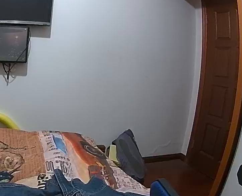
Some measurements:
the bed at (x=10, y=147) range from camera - 80 centimetres.
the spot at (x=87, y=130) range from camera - 186 centimetres.
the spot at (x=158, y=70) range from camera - 215 centimetres.
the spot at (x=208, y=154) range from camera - 212 centimetres.
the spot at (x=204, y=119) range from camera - 225 centimetres.
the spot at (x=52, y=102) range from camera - 166 centimetres.
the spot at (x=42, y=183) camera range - 61 centimetres.
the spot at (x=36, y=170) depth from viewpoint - 69 centimetres.
